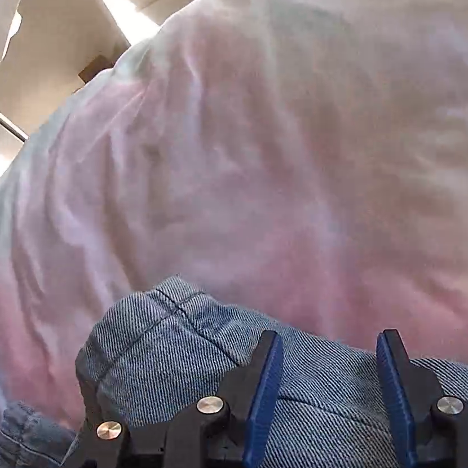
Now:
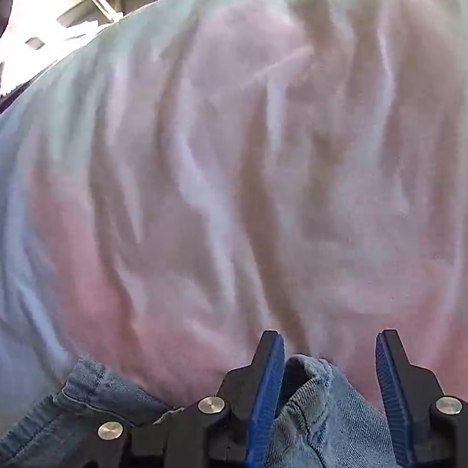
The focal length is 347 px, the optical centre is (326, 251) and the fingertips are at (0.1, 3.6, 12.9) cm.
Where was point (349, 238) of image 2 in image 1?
[188, 216]
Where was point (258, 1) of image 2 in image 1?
[109, 80]
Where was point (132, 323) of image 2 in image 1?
[51, 367]
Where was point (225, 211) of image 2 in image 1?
[95, 240]
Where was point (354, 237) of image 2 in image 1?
[192, 213]
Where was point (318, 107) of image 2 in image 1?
[148, 128]
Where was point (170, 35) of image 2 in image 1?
[55, 134]
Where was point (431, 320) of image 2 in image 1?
[312, 266]
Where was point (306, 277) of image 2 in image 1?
[160, 267]
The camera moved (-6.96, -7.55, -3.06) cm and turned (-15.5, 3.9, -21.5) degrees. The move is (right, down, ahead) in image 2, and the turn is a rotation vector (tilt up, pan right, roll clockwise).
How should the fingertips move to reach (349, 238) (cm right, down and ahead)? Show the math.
Same point in image 1: (188, 216)
Lens distortion: small
Without the rotation = (188, 216) rotated by (15.5, -3.9, 21.5) degrees = (191, 55)
Parallax in y = 55 − 238 = -183 px
Pixels from centre = 55 − 251 = -196 px
Depth = (focal length × move down − pixels from centre × move ahead) / parallax = (347 × (-7.55) − (-196) × (-3.06)) / (-183) = (-2619.85 − 599.76) / (-183) = -3219.61 / (-183) = 17.6 cm
Right of the camera = (x − centre x) × depth / focal length = (349 − 326) × 17.6 / 347 = 1.2 cm
Down from the camera = (y − centre y) × depth / focal length = (238 − 251) × 17.6 / 347 = -0.7 cm
Offset = (right, down, depth) − fingertips = (1.2, -0.7, 17.6) − (0.1, 3.6, 12.9) = (1.1, -4.3, 4.7) cm
Between the fingers? no
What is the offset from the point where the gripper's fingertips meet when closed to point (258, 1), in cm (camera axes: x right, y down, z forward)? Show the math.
Same point in image 1: (109, 80)
Lens distortion: too large to triangulate
Estimated depth ≈ 17.9 cm
Right of the camera ≈ -4.4 cm
Down from the camera ≈ -16.2 cm
Offset = (right, down, depth) − fingertips = (-4.4, -16.2, 17.9) − (0.1, 3.6, 12.9) = (-4.5, -19.8, 5.0) cm
Between the fingers? no
